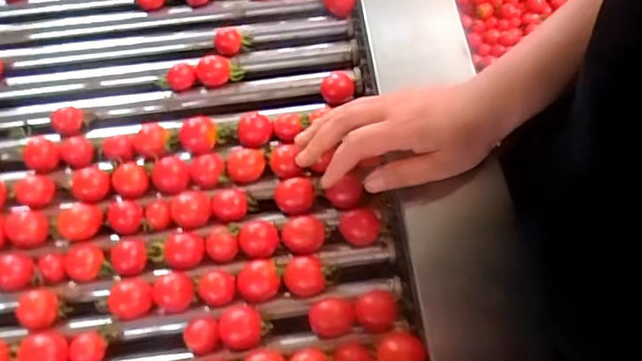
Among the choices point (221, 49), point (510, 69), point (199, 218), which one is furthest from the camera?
point (221, 49)

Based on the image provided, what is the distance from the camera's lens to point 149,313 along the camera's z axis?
1.454 feet

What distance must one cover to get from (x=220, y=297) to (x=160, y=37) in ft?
0.829

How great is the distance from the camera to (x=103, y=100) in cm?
51.2

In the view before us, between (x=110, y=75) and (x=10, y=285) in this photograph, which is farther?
(x=110, y=75)

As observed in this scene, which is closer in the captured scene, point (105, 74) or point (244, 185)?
point (244, 185)

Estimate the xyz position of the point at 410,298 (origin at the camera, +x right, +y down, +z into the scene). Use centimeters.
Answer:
(6.8, 8.7, 44.6)

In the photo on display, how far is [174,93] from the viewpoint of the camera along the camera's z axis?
1.676ft

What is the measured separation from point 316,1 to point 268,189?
0.195 meters

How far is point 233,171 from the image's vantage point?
468 millimetres

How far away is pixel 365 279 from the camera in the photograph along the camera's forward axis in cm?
45.1

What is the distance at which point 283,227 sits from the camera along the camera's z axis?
46.8 centimetres

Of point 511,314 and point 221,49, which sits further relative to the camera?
point 221,49

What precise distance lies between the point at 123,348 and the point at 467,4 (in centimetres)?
81.2

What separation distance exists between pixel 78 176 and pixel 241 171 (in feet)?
0.423

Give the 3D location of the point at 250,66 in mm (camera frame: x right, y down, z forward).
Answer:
(-64, -104, 521)

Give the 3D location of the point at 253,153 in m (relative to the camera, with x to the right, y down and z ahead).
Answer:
(-0.054, -0.023, 0.471)

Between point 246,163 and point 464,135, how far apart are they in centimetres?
17.4

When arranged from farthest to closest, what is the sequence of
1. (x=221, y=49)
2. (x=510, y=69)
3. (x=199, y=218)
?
(x=221, y=49) → (x=199, y=218) → (x=510, y=69)

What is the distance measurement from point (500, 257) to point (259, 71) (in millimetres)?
261

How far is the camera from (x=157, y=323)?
44.5cm

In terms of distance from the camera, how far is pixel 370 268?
0.452 m

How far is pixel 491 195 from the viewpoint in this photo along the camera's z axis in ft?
1.458
